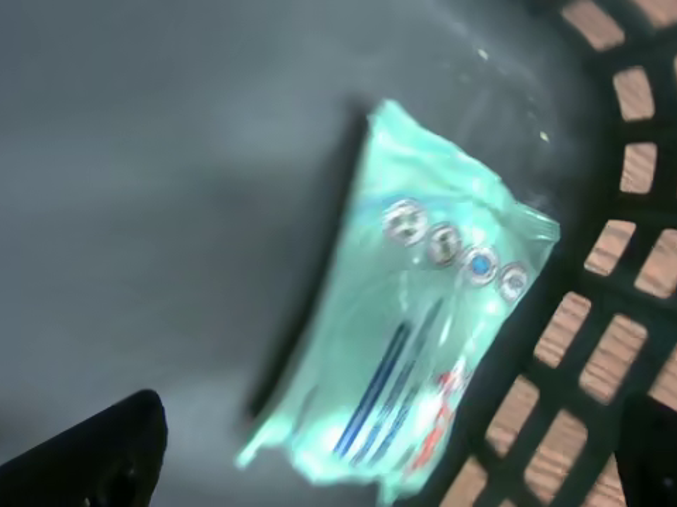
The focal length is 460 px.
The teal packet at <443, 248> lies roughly 2.6 inches from the fingertips.
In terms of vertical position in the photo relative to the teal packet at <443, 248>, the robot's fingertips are further down.
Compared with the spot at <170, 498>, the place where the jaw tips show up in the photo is higher.
